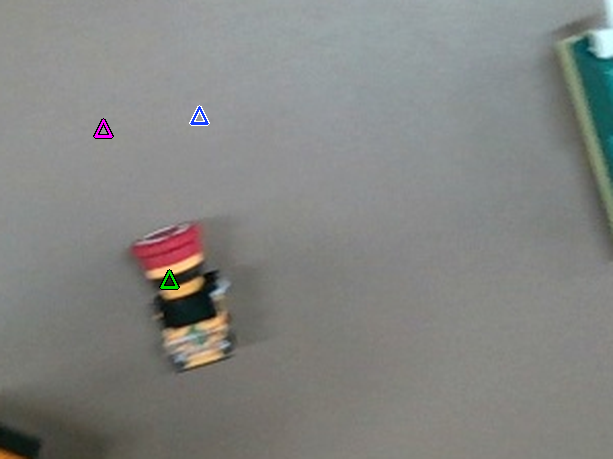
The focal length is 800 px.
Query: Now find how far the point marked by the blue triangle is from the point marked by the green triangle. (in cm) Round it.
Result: 9
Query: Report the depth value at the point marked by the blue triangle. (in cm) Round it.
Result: 43
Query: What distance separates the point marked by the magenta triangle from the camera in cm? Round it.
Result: 43
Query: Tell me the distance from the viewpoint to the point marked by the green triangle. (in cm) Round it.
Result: 42
